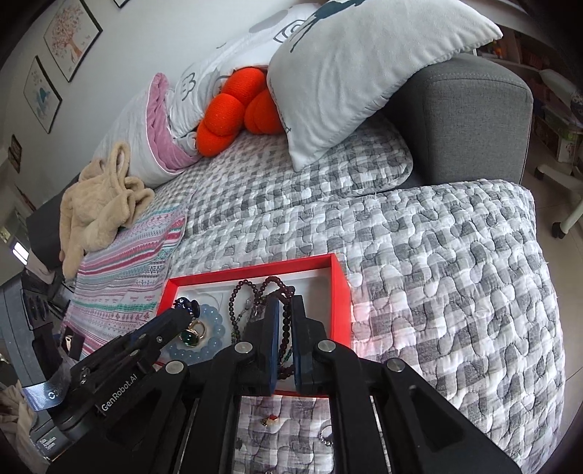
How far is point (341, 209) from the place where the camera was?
0.850ft

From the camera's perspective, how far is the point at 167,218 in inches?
22.57

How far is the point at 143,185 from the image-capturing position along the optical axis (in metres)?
0.750

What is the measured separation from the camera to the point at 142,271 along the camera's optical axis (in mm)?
459

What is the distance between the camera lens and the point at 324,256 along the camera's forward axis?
15.1 centimetres

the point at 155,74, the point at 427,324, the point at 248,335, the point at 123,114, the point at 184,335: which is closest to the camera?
the point at 248,335

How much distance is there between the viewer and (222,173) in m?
0.520

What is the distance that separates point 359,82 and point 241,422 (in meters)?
0.386

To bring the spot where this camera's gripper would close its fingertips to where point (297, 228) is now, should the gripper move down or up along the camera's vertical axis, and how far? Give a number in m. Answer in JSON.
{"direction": "up", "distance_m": 0.058}

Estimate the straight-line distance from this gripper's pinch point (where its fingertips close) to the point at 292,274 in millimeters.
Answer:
44

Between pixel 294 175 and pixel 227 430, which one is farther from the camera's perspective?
pixel 294 175

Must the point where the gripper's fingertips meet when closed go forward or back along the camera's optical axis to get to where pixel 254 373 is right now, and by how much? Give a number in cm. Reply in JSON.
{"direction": "back", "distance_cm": 5.9}

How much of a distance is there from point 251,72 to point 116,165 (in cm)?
63.6

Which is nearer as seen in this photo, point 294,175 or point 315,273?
point 315,273

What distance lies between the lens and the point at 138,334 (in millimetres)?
135

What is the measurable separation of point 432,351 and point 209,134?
2.258 ft

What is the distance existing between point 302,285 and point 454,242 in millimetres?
146

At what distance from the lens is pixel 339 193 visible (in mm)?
305

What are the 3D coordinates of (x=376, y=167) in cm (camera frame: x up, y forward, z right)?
(11.3, 28.8, 13.2)

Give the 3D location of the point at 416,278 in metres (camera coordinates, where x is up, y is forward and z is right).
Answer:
(-0.027, 0.165, 0.111)

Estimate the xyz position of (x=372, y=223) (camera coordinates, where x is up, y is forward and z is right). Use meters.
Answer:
(0.024, 0.220, 0.091)

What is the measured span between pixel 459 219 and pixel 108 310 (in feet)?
2.477

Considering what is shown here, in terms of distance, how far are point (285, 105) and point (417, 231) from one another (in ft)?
0.869

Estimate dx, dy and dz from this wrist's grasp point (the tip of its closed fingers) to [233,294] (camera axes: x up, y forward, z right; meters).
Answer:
(-0.004, 0.053, -0.045)

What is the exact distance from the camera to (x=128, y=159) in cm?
69.5

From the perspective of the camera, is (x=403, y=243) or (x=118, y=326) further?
(x=118, y=326)

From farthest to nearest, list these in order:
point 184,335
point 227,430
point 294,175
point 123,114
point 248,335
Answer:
point 123,114
point 294,175
point 184,335
point 248,335
point 227,430
